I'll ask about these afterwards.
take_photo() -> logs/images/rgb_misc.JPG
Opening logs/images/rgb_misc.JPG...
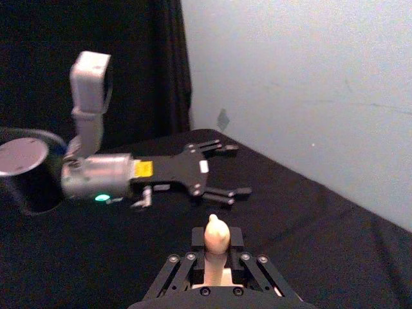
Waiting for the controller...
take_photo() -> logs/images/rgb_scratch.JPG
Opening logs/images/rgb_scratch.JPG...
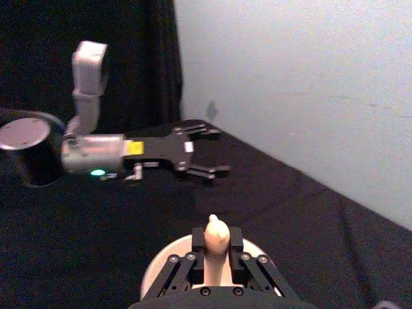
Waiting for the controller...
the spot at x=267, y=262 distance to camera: 13.0 centimeters
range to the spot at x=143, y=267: 33.3 centimeters
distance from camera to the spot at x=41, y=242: 37.0 centimeters
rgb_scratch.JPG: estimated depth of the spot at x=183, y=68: 92.1 centimeters
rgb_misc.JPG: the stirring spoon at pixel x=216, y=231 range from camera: 14.5 centimeters
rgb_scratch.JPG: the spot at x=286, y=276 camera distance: 32.0 centimeters
